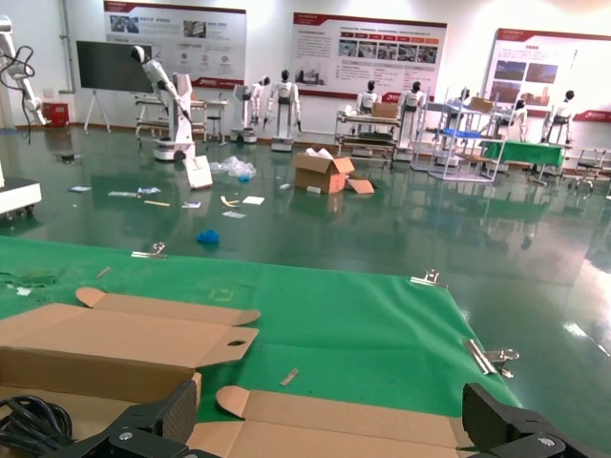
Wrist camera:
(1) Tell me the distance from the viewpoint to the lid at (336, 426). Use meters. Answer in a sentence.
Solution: The estimated depth of the lid at (336, 426) from the camera is 0.411 m.
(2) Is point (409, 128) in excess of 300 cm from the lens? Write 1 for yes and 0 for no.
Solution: 1
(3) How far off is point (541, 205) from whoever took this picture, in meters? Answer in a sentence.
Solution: Point (541, 205) has a depth from the camera of 4.611 m.
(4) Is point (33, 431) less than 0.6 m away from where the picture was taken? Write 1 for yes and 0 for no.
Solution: 1
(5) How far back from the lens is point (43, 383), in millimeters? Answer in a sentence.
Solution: Point (43, 383) has a depth from the camera of 431 mm.
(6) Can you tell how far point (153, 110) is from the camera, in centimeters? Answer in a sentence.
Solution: Along the camera's viewing axis, point (153, 110) is 656.6 cm out.
